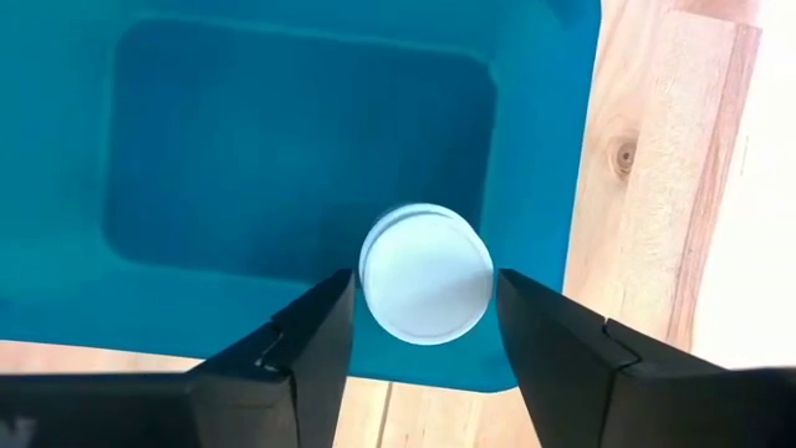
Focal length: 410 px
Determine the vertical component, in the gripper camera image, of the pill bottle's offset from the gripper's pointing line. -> 0.7 cm up
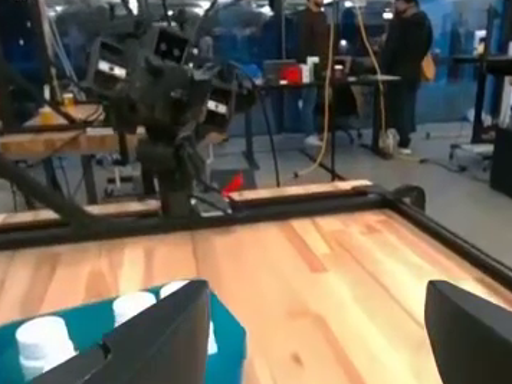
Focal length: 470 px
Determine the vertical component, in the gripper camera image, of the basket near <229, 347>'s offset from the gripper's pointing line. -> 16.0 cm down
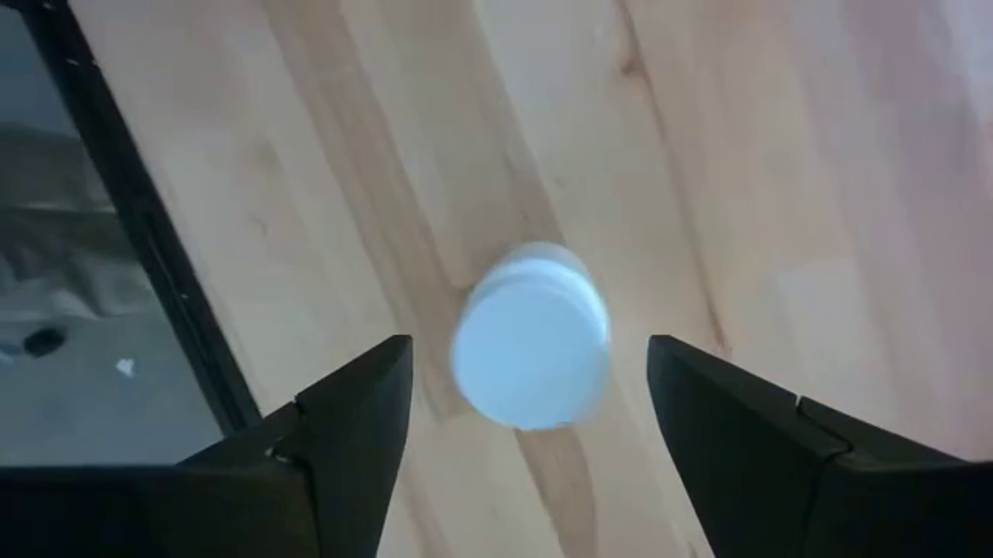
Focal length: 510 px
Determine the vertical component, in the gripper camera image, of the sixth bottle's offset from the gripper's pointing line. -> 0.1 cm up
